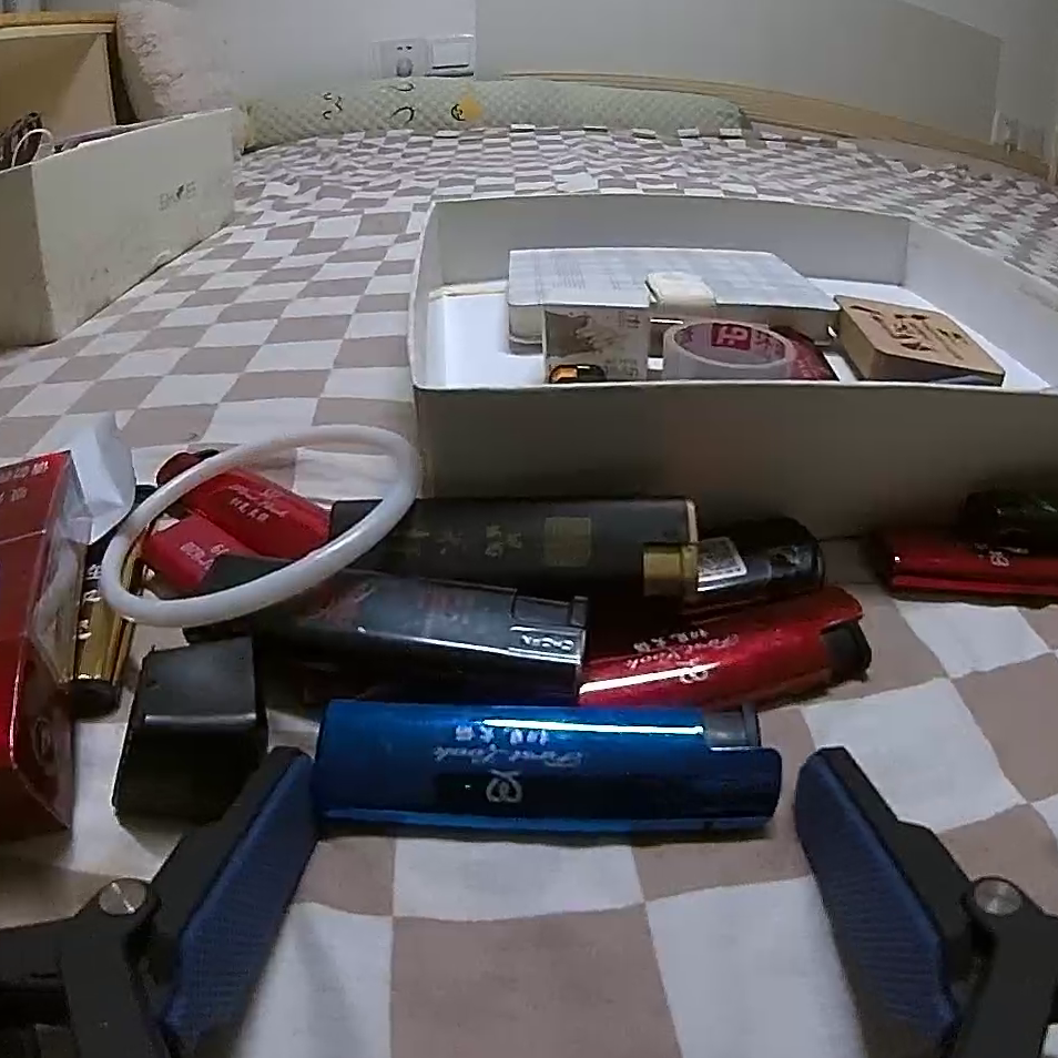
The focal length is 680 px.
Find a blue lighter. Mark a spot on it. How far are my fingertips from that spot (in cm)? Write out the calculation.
Where the fingertips would meet: at (551, 750), depth ≈ 13.1 cm
Blue lighter: at (550, 769), depth ≈ 10.8 cm
Forward = object depth - fingertip depth = 10.8 - 13.1 = -2.3 cm
Right of the fingertips ≈ 0.0 cm
Down from the fingertips ≈ -0.3 cm
Straight-line distance = √(forward² + right² + down²) = √((-2.3)² + 0.0² + (-0.3)²) = 2.3 cm
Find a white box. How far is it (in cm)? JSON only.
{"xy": [816, 447], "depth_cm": 15.2}
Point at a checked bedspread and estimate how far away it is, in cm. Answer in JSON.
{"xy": [561, 1035], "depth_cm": 8.0}
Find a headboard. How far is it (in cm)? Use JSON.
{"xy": [739, 26], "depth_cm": 97.5}
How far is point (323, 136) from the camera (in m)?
0.919
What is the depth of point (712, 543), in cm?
15.8
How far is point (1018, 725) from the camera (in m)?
0.121
